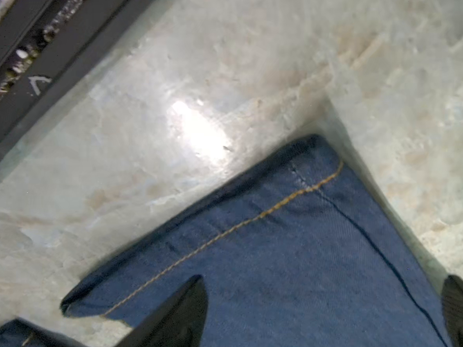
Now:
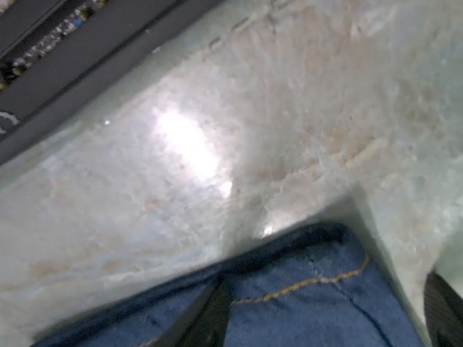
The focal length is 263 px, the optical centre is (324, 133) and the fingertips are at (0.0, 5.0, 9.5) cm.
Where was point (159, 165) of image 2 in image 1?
[188, 84]
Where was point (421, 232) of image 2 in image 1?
[427, 128]
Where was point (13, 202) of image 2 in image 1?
[68, 135]
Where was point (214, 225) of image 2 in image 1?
[241, 139]
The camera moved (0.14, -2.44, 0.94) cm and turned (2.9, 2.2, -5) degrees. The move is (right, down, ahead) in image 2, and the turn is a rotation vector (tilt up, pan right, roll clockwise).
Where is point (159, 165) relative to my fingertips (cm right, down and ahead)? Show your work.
Same point in image 1: (188, 84)
Lens distortion: small
With the camera's turn undone = (188, 84) rotated by (-2.9, -2.2, 5) degrees = (181, 85)
Shift in y = 85 - 165 = -80 px
Pixels from centre = 85 - 133 = -48 px
Depth = (focal length · move down - pixels from centre · move ahead) / shift = (263 · (-2.44) - (-48) · 0.94) / (-80) = (-641.72 - (-45.12)) / (-80) = -596.6 / (-80) = 7.5 cm
Right of the camera = (x - centre x) · depth / focal length = (159 - 324) · 7.5 / 263 = -4.7 cm
Down from the camera = (y - centre y) · depth / focal length = (165 - 133) · 7.5 / 263 = 0.9 cm
From the fingertips = (right, down, depth) - fingertips = (-4.7, 0.9, 7.5) - (0.0, 5.0, 9.5) = (-4.7, -4.1, -2.0) cm
Between the fingers? no
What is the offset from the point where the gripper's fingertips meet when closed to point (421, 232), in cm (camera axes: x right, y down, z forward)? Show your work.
Same point in image 1: (427, 128)
Lens distortion: small
With the camera's turn undone = (427, 128) rotated by (-2.9, -2.2, 5) degrees = (415, 150)
Shift in y = 150 - 232 = -82 px
Pixels from centre = 150 - 133 = 17 px
Depth = (focal length · move down - pixels from centre · move ahead) / shift = (263 · (-2.44) - 17 · 0.94) / (-82) = (-641.72 - 15.98) / (-82) = -657.7 / (-82) = 8.0 cm
Right of the camera ≈ 2.9 cm
Down from the camera ≈ 2.8 cm
From the fingertips = (right, down, depth) - fingertips = (2.9, 2.8, 8.0) - (0.0, 5.0, 9.5) = (2.9, -2.2, -1.5) cm
Between the fingers? no
